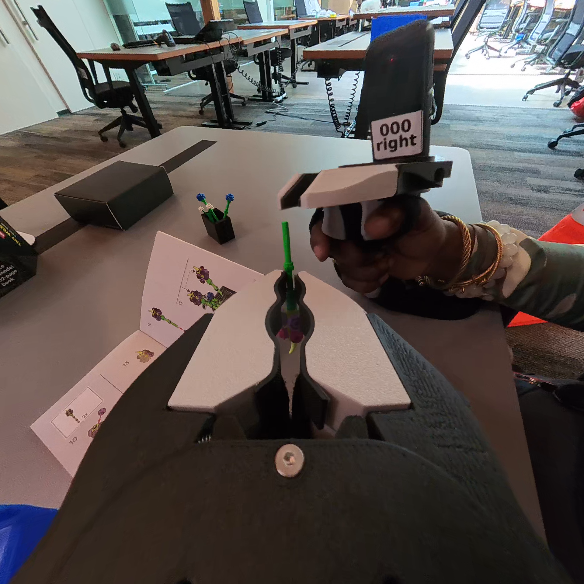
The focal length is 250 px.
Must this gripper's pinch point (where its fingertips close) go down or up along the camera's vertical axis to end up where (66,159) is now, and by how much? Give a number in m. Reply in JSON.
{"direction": "up", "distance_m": 1.329}

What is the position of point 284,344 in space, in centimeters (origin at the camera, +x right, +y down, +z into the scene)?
(-0.7, 5.0, 23.3)

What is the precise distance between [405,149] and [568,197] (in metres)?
2.315

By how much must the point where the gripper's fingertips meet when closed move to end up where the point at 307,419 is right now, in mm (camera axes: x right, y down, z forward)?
(12, 107, 44)

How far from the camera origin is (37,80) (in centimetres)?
323.7

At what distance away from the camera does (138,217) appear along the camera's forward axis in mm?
382

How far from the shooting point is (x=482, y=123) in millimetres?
2634

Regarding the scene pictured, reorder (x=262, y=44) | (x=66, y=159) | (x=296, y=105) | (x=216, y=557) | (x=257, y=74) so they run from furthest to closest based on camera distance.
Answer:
(x=257, y=74)
(x=296, y=105)
(x=262, y=44)
(x=66, y=159)
(x=216, y=557)

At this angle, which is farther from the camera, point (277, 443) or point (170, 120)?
point (170, 120)

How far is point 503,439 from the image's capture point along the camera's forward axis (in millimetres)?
174

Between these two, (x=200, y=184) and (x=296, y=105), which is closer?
(x=200, y=184)

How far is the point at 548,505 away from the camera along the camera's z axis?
154 mm

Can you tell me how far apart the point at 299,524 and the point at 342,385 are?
0.107 ft

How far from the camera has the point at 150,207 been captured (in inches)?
15.74

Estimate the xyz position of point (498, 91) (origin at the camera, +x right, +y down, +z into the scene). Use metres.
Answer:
(2.855, -2.775, 3.389)

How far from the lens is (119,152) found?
8.279 ft

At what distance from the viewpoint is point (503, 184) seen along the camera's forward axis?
5.856ft

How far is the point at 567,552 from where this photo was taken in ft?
0.458

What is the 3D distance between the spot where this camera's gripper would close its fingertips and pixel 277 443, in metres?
0.100

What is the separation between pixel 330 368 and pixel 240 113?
400.0 cm

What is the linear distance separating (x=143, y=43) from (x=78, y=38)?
2833mm

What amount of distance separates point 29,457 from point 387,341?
0.867ft

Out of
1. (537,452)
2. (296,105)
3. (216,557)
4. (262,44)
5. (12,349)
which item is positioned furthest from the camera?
(296,105)

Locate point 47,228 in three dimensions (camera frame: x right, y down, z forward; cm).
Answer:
(-38.1, -9.9, 38.2)

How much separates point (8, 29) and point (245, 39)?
3047 millimetres

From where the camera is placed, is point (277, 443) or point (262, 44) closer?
point (277, 443)

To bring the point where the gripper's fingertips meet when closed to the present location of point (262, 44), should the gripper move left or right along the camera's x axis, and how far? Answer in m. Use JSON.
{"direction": "left", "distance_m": 0.338}
